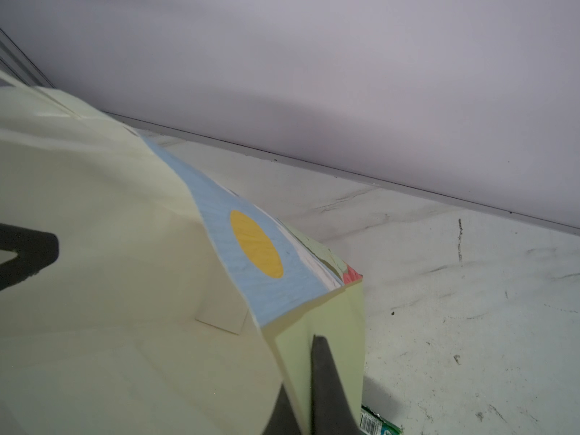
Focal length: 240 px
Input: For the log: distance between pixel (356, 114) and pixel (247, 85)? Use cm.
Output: 17.2
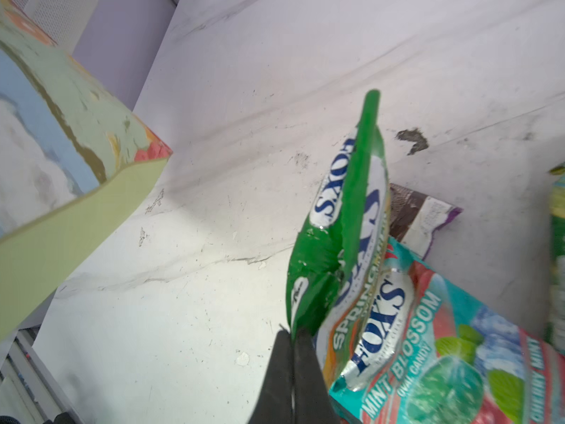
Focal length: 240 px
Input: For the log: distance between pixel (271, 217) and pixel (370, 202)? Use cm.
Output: 19.7
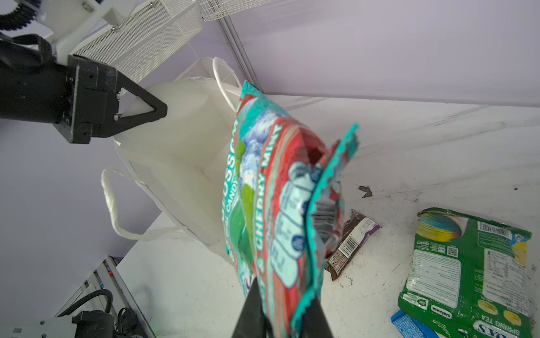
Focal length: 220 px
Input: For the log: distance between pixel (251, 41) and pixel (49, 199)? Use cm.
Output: 69.9
